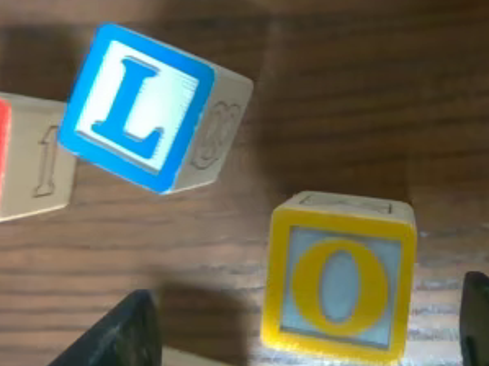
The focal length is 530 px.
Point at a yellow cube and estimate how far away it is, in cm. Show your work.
Location: (340, 263)
Endpoints: (268, 269), (411, 284)
Size in the image = √((411 − 268)² + (284 − 269)²) = 144 px
Actual size ≈ 2.9 cm
Depth = focal length × actual size ÷ size in the image = 530 × 2.9 ÷ 144 = 10.7 cm
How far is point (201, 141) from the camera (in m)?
0.120
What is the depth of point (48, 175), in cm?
14.1
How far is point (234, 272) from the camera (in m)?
0.143
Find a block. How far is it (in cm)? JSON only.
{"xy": [156, 107], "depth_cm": 11.5}
